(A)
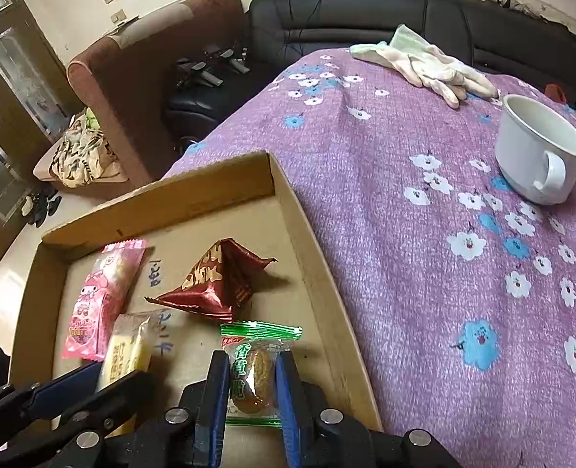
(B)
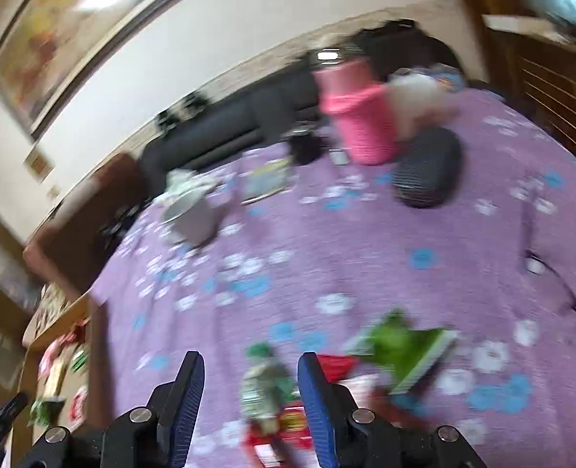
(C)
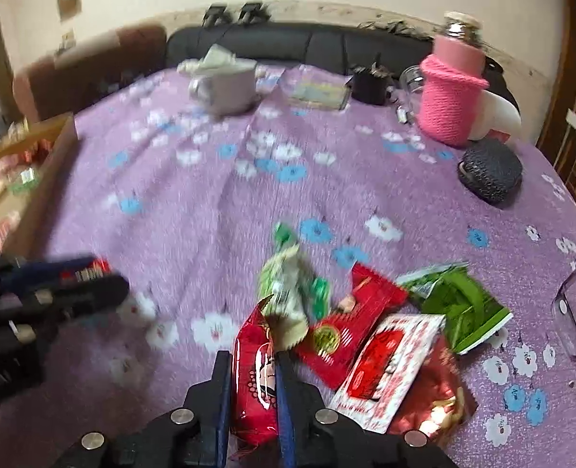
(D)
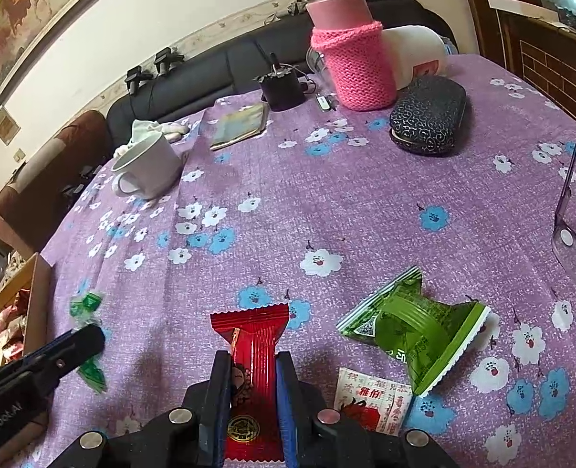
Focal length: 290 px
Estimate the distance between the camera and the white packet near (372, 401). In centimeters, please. 11.3 cm
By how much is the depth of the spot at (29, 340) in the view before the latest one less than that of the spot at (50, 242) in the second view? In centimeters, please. 104.2 cm
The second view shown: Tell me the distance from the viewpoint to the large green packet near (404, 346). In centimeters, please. 15.8 cm
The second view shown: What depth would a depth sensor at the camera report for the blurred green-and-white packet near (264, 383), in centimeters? 19.0 cm
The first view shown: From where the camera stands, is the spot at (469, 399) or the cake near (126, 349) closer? the spot at (469, 399)
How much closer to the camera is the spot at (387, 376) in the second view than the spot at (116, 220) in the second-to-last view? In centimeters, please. 2.9 cm
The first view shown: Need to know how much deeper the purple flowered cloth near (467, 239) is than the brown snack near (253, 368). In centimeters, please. 5.9 cm
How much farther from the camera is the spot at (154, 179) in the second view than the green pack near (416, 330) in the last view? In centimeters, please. 152.4 cm
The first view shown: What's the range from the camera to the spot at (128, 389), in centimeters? 10.9 cm
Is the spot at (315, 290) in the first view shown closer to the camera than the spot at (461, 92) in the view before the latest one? yep
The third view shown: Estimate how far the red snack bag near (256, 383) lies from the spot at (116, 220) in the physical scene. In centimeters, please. 17.7 cm
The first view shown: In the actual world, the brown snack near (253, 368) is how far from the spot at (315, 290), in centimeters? 5.7 cm
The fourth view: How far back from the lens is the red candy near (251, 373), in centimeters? 10.6 cm
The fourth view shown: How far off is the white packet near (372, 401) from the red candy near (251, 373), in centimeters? 5.9 cm
